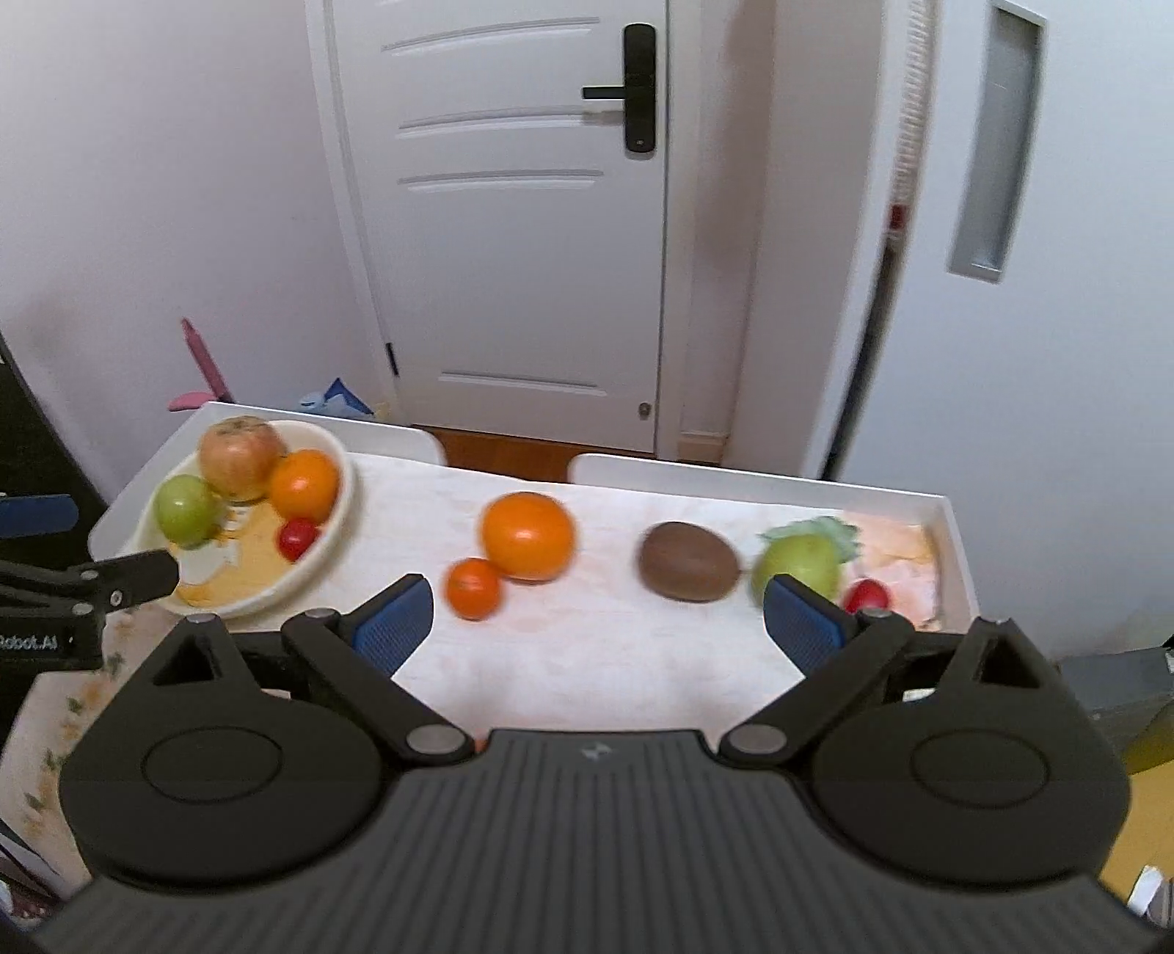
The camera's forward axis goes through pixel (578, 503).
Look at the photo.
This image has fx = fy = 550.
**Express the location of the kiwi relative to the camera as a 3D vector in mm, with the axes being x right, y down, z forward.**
(53, 65, 315)

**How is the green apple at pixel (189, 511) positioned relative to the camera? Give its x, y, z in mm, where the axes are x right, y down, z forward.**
(-301, 45, 327)

